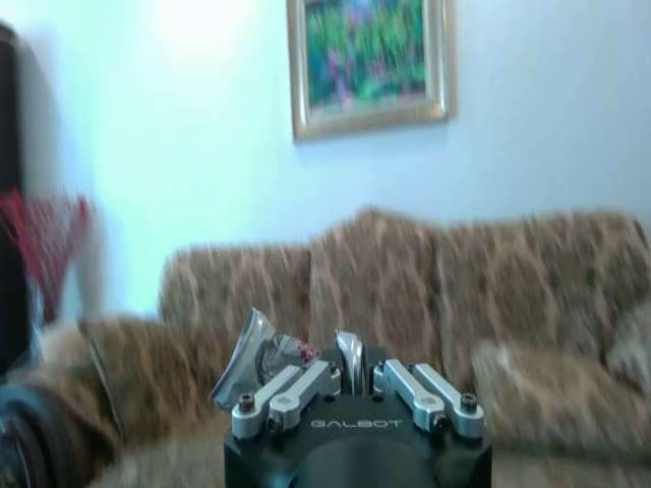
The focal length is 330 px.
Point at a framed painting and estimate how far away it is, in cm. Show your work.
Pixel: (367, 58)
Edges: (291, 70), (444, 67)
Span in pixels = √((444 - 291)² + (70 - 67)²) = 153 px
Real span ≈ 79.3 cm
Distance from the camera = focal length × real span / span in pixels = 330 × 79.3 / 153 = 171.0 cm
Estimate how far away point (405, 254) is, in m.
1.394
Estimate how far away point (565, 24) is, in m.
1.551
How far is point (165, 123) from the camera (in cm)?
195.4
